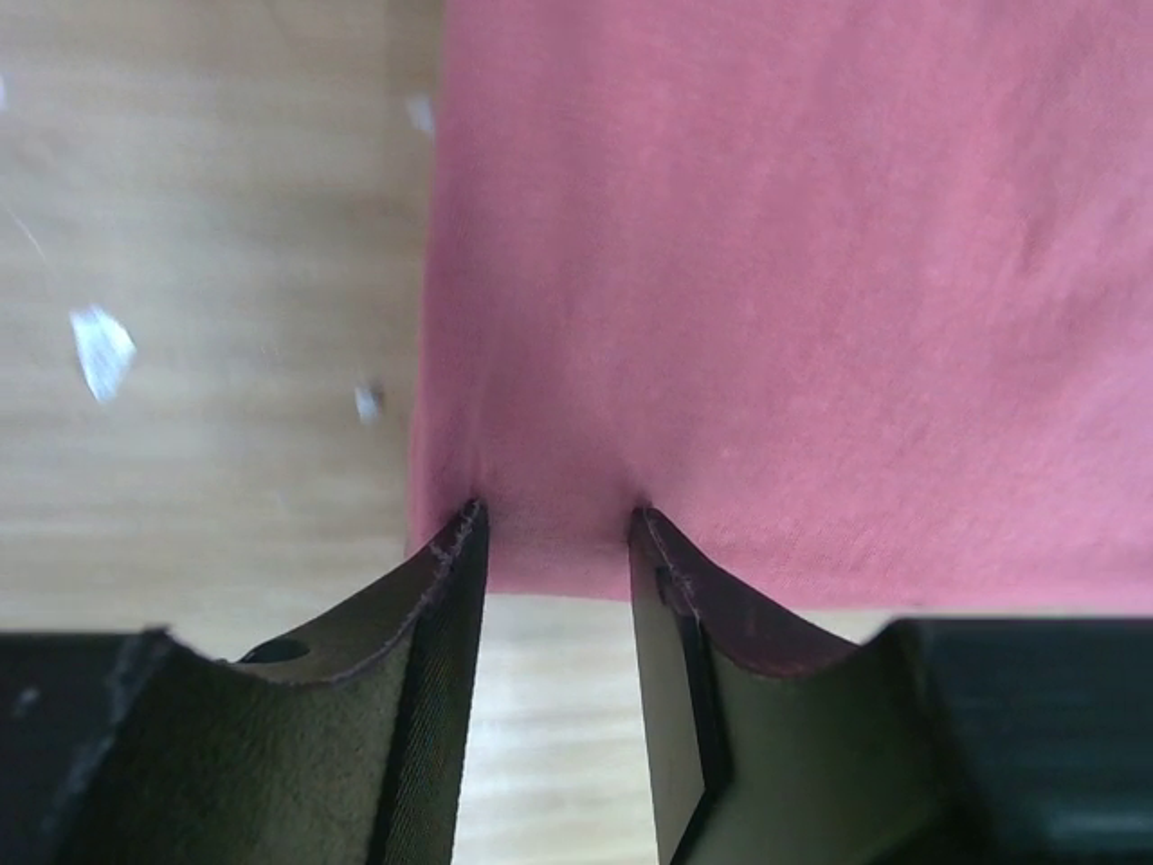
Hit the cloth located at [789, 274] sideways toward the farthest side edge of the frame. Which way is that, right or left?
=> left
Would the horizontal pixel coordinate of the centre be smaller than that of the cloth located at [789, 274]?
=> yes
